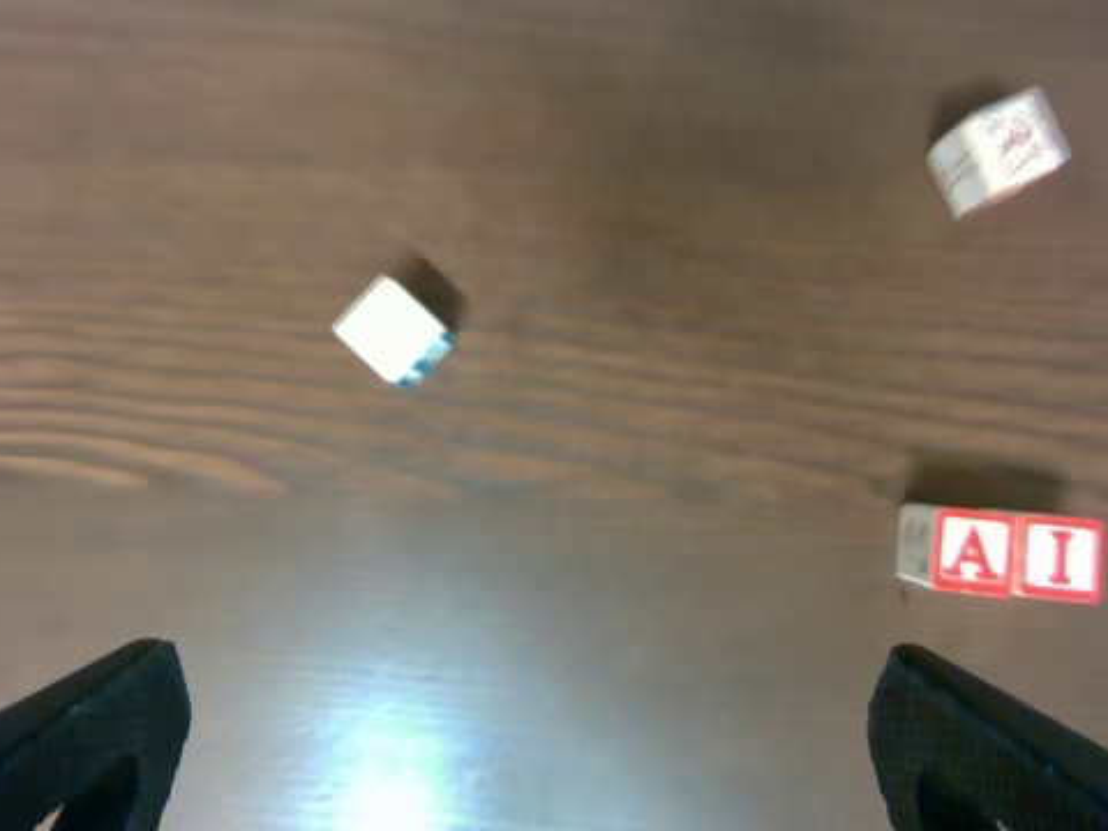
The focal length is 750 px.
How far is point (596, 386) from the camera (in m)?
0.31
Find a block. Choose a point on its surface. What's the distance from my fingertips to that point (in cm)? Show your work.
Where the fingertips would meet: pixel (515, 682), depth: about 9.5 cm
Block: pixel (1002, 148), depth: about 28.0 cm
Ahead = object depth - fingertip depth = 28.0 - 9.5 = 18.5 cm
Right of the fingertips: about 18.2 cm
Down from the fingertips: about -13.5 cm
Straight-line distance = sqrt(ahead^2 + right^2 + down^2) = sqrt(18.5^2 + 18.2^2 + (-13.5)^2) = 29.3 cm
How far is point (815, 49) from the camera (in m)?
0.32
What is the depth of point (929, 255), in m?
0.31
